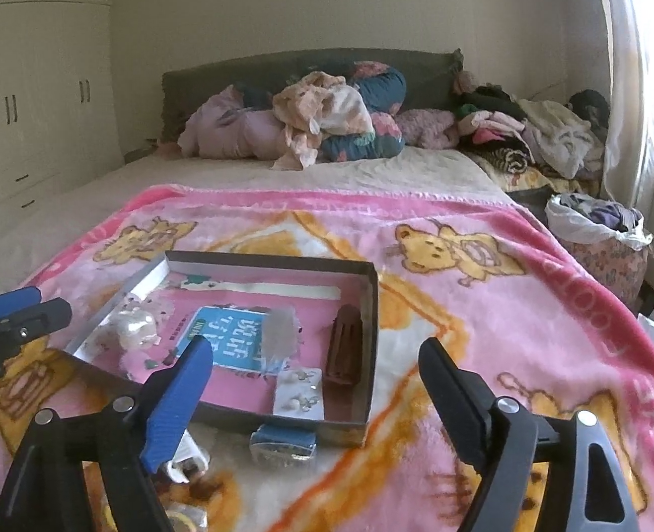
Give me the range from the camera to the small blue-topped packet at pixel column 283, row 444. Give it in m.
0.180

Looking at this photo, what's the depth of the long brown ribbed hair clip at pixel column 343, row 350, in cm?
28.6

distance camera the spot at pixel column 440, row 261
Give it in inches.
17.2

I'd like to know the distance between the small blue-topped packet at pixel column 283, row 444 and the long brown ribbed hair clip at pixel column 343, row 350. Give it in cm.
12.0

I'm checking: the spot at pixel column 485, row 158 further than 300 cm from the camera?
No.

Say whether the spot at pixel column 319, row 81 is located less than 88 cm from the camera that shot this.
No.

